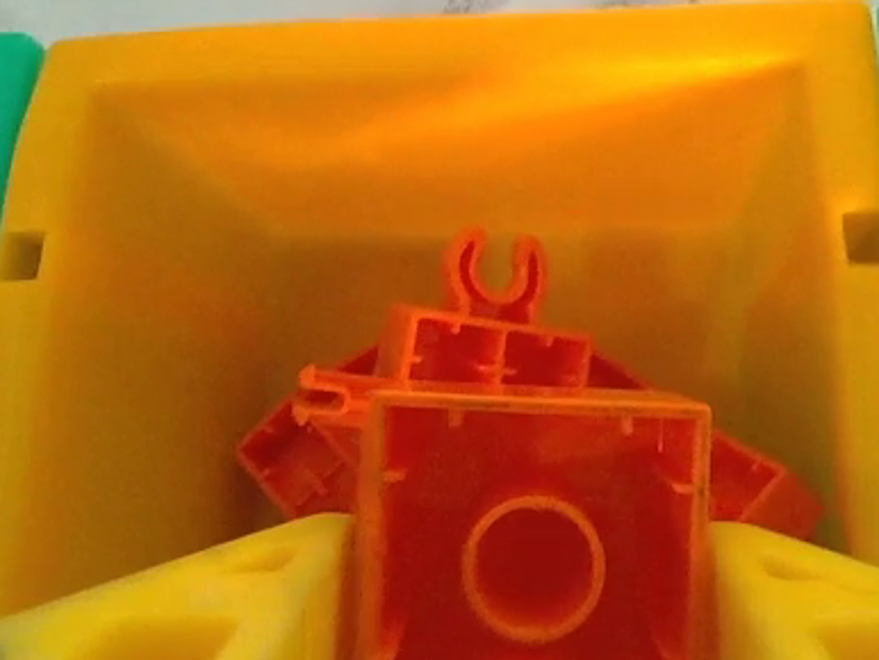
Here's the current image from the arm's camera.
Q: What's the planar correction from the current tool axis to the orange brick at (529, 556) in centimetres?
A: The move is 0.0 cm to the right and 0.5 cm up.
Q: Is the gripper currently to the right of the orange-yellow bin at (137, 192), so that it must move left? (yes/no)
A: Yes
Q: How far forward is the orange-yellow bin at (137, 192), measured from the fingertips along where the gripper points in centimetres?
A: About 5.6 cm, forward only.
